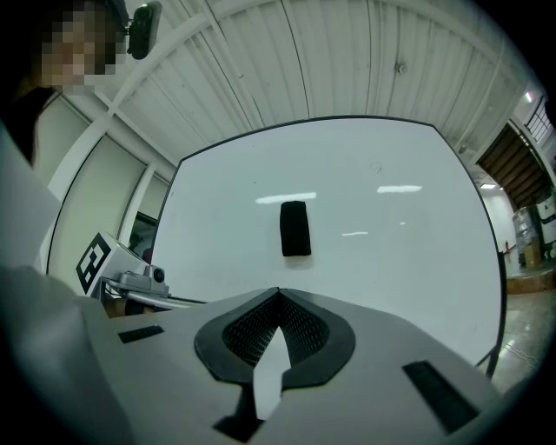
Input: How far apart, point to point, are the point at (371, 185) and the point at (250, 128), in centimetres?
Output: 156.5
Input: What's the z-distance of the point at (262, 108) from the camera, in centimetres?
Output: 111.7
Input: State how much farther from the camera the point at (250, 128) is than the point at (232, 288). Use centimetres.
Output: 107.2
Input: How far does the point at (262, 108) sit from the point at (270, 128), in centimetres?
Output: 110.6
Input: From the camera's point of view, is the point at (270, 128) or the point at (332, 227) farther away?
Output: point at (270, 128)
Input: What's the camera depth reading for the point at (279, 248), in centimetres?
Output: 26.1
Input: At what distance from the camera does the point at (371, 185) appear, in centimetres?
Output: 26.2
